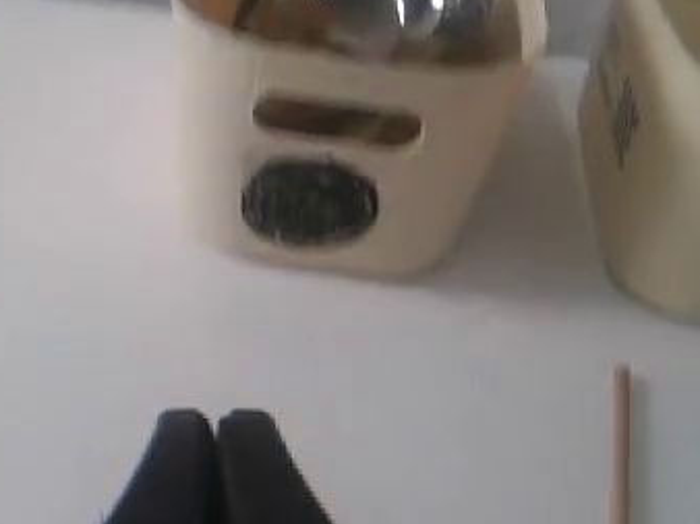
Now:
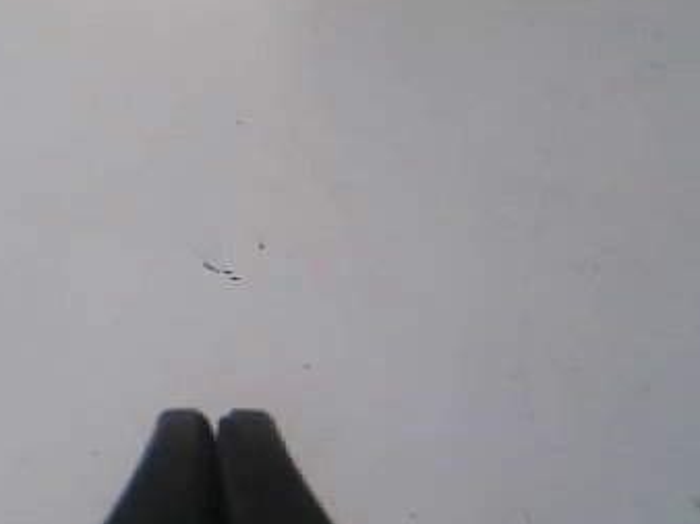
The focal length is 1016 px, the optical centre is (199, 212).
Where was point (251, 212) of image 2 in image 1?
hidden
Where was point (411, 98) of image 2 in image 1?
[300, 400]
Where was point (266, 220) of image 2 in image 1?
hidden
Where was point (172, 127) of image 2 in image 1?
[105, 382]
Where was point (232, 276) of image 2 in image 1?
out of view
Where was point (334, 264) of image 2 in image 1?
out of view
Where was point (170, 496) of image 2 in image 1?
on the gripper
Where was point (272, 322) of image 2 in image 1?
out of view
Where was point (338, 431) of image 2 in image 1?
out of view
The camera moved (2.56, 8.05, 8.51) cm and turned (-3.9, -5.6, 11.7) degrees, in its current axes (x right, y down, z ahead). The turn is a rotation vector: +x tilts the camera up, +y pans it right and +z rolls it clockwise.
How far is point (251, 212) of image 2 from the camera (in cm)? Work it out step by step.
Match in image 1: hidden, so can't triangulate
Depth ≈ 34.2 cm
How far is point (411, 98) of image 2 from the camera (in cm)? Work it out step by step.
Match in image 1: (300, 400)
Lens distortion: small
With the camera's turn undone = (300, 400) rotated by (3.9, 5.6, -11.7) degrees = (429, 298)
Shift in y = 298 - 98 = 200 px
Pixels from centre = 298 - 212 = 86 px
Depth = (focal length × move down - pixels from centre × move ahead) / shift = (1016 × 8.05 - 86 × 8.51) / 200 = (8178.8 - 731.86) / 200 = 7446.94 / 200 = 37.2 cm
